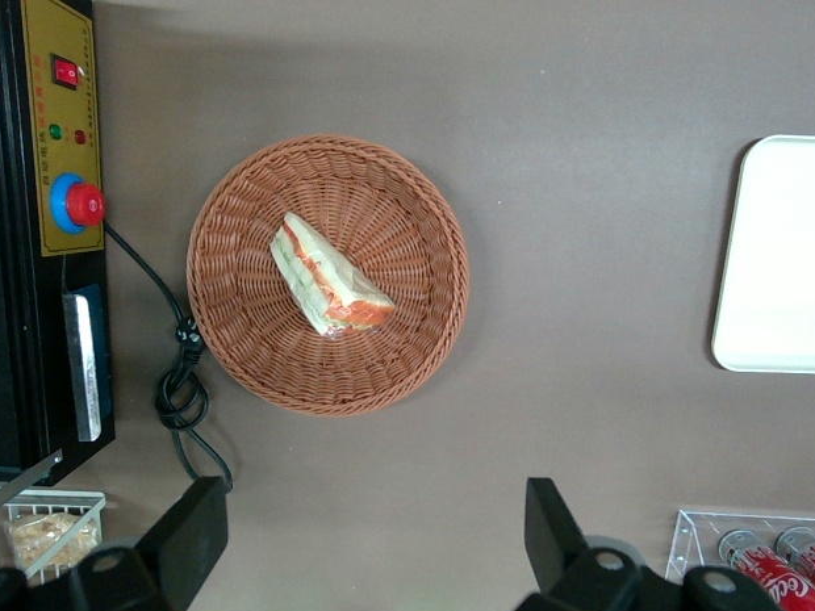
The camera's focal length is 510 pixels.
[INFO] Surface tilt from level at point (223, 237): 60°
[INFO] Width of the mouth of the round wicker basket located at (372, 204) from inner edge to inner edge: 0.27 m
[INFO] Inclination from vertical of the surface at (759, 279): 89°
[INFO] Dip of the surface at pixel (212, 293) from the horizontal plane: 60°
